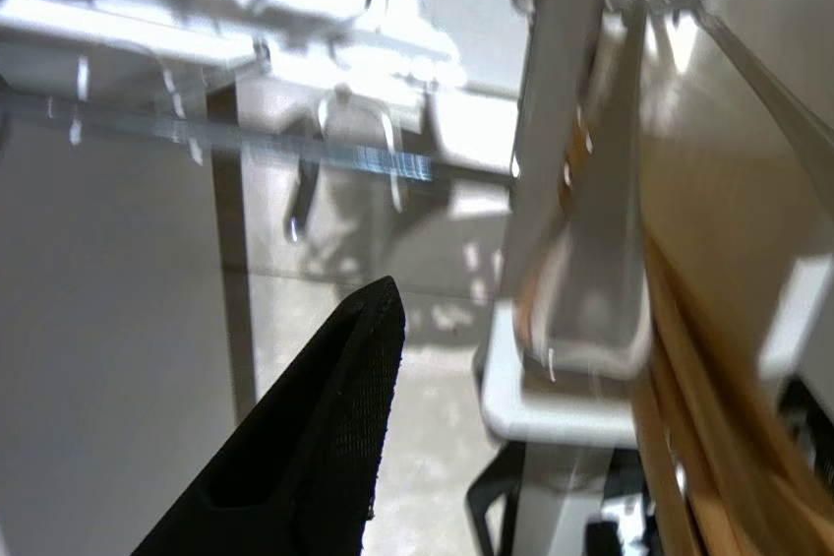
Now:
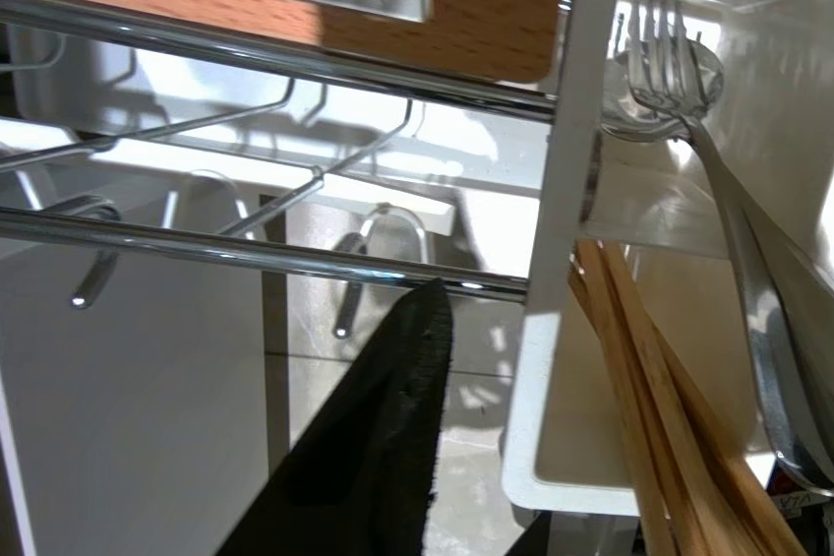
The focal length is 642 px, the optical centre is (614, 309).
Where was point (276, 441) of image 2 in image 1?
[239, 361]
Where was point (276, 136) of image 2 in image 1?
[219, 20]
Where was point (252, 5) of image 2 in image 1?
out of view
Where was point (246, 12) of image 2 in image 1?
out of view
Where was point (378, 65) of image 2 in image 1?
out of view
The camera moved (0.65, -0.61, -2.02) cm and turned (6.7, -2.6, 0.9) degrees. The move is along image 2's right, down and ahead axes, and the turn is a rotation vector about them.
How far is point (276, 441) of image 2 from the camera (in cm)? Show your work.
In image 1: (239, 361)
Lens distortion: small
With the camera's turn undone = (239, 361) rotated by (-6.7, 2.6, -0.9) degrees = (273, 441)
Disparity in x = 273 − 276 = -3 px, too small to triangulate
Depth ≈ 78.6 cm
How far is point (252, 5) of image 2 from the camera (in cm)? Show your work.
In image 1: out of view, so can't triangulate
Depth ≈ 13.6 cm
